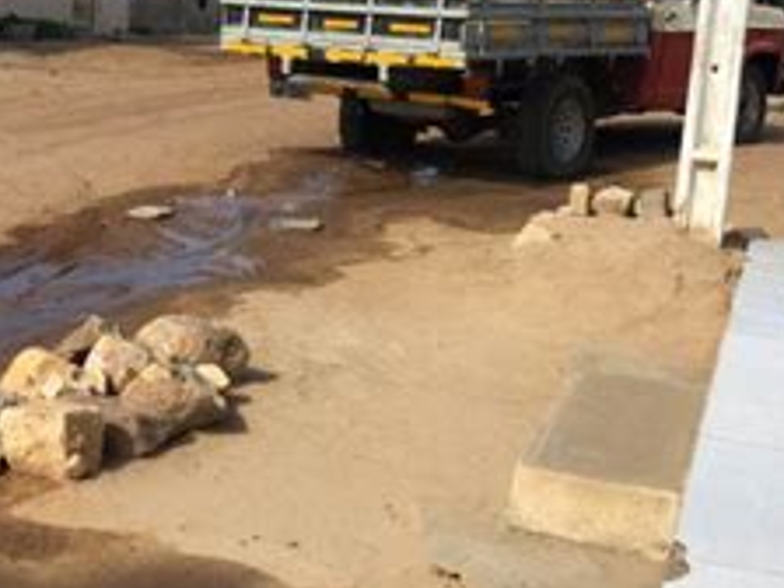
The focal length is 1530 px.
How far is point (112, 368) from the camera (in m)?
6.324
